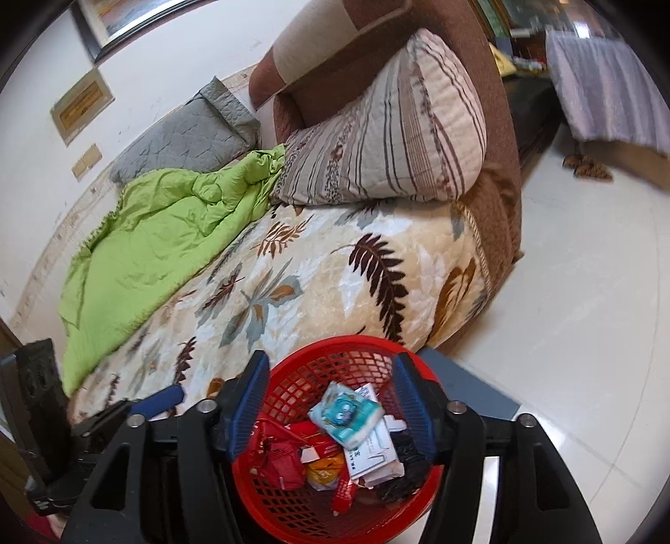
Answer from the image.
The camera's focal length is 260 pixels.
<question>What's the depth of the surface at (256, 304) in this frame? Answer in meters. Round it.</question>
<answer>That's 0.39 m.</answer>
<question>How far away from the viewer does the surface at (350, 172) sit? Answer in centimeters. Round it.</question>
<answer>The camera is 42 cm from the surface at (350, 172).</answer>
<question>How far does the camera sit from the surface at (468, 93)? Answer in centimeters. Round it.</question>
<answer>Roughly 26 cm from the viewpoint.</answer>
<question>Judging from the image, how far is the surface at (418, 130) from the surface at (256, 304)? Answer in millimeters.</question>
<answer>My estimate is 350 mm.</answer>
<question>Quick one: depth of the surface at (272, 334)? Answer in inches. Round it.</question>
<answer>13 in or so.</answer>
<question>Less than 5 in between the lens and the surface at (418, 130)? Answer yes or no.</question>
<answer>no</answer>
